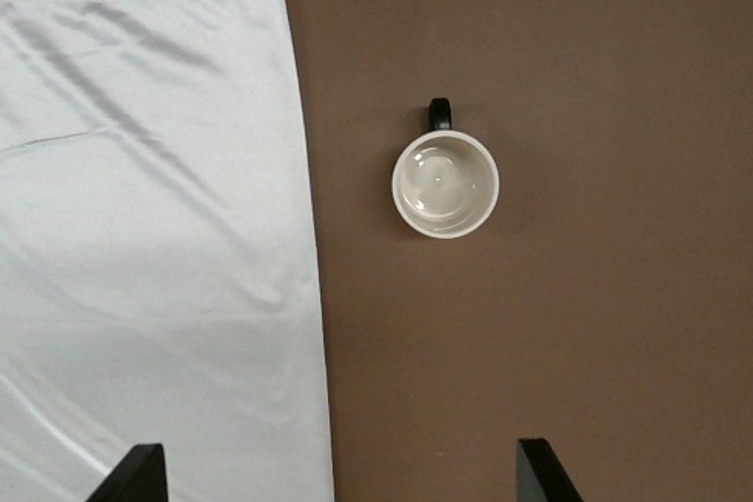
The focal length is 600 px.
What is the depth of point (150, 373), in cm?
59.6
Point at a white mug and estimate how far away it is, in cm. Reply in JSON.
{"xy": [444, 184], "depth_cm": 55.0}
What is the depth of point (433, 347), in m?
0.592
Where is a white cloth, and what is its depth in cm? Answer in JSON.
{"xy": [87, 245], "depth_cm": 59.3}
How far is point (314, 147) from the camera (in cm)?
58.0
